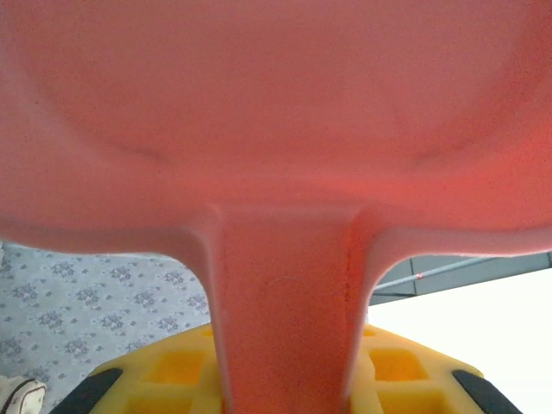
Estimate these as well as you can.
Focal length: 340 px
The surface at 399,66 has a depth from the camera of 0.073 m.
The camera is separated from the pink plastic dustpan at pixel 276,121 by 0.076 m.
In camera coordinates, the surface at 377,197 has a depth of 0.064 m.
